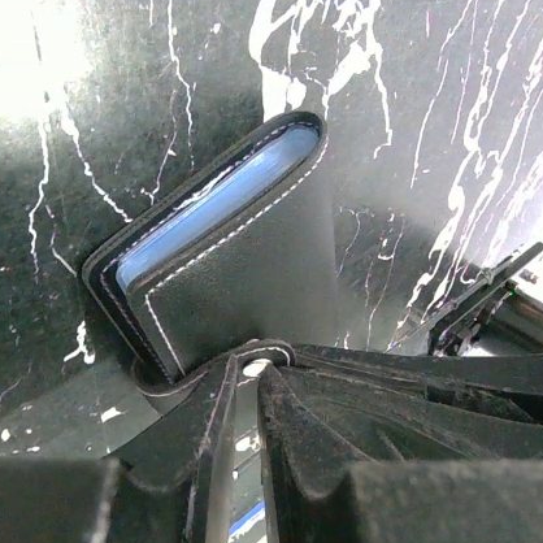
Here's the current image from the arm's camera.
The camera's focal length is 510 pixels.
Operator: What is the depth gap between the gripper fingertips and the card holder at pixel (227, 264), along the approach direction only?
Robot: Roughly 0.008 m
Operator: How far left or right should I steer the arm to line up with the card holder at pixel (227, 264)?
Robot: 0.004 m to the left
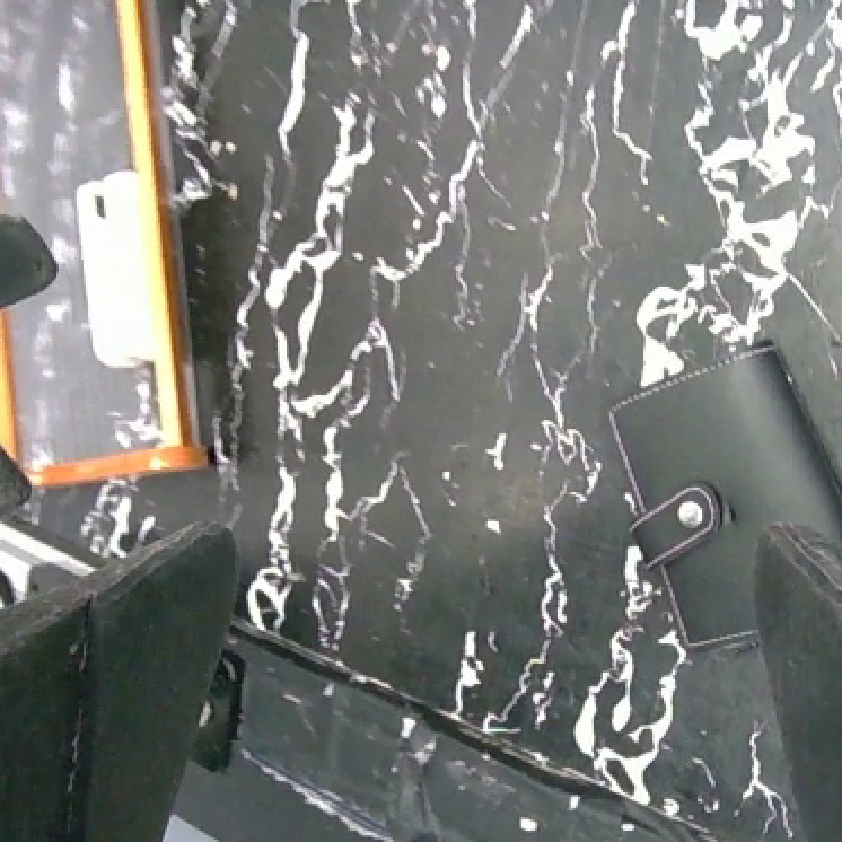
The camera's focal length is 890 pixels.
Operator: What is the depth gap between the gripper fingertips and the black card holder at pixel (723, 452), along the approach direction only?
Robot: Roughly 0.131 m
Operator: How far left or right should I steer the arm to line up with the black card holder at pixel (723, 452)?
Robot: 0.081 m to the right
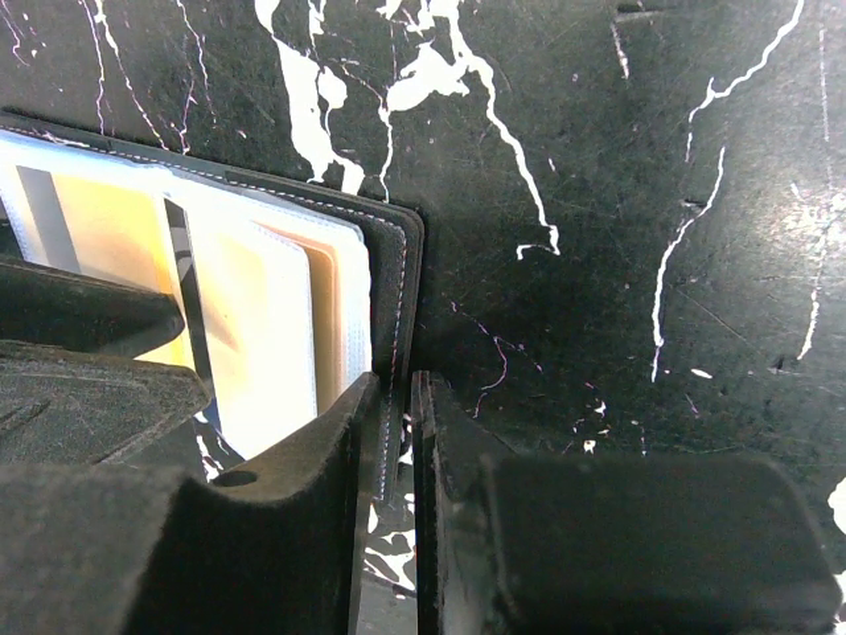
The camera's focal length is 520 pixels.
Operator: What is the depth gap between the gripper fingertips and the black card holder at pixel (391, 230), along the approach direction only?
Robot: Roughly 0.017 m
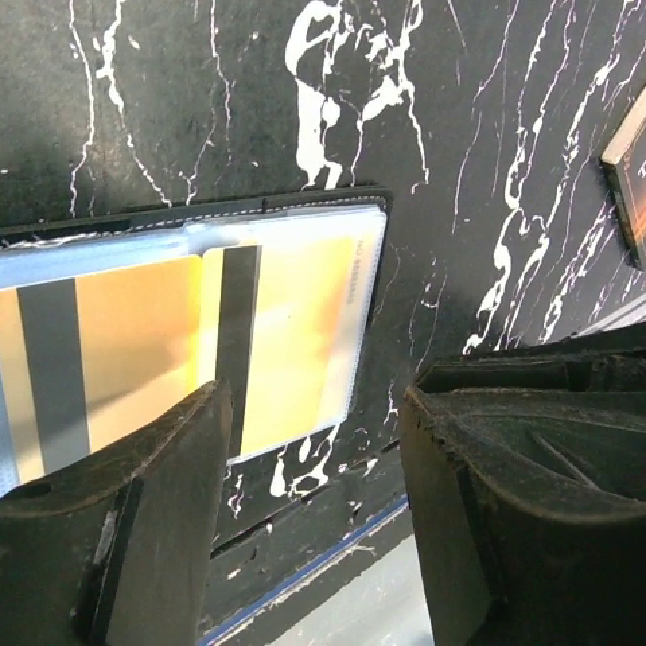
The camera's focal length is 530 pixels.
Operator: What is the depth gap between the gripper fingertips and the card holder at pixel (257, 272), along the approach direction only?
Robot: Roughly 0.035 m
